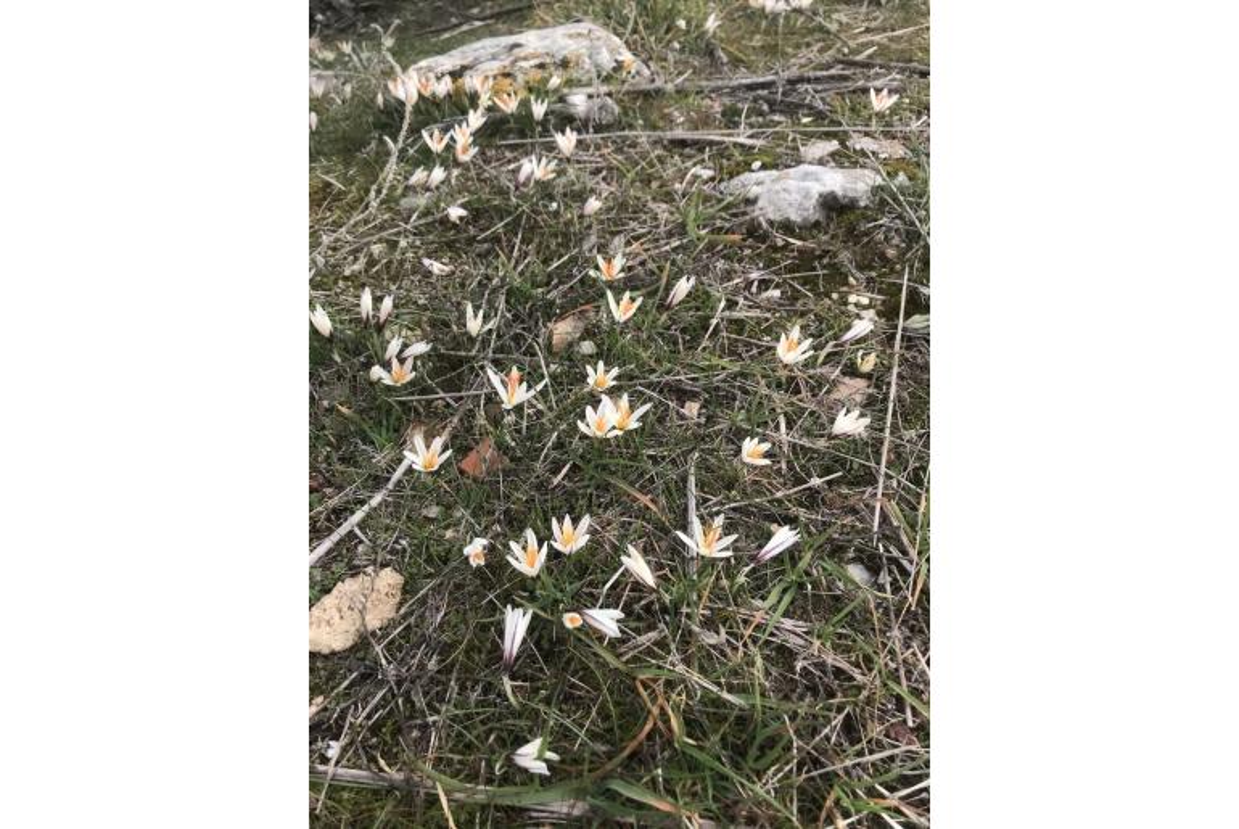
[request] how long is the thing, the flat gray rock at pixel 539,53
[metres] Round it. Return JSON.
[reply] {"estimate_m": 0.3}
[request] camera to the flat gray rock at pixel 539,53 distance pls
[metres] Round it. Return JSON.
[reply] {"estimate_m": 1.8}
